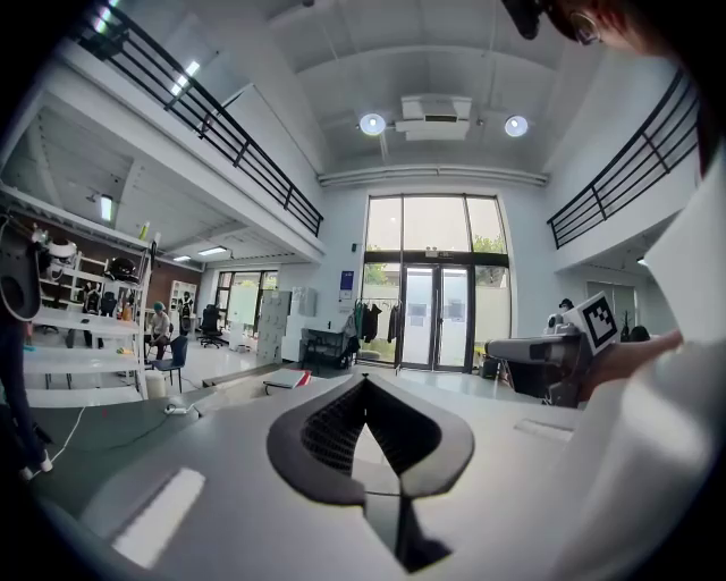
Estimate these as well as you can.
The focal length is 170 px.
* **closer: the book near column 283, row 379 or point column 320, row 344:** The book near column 283, row 379.
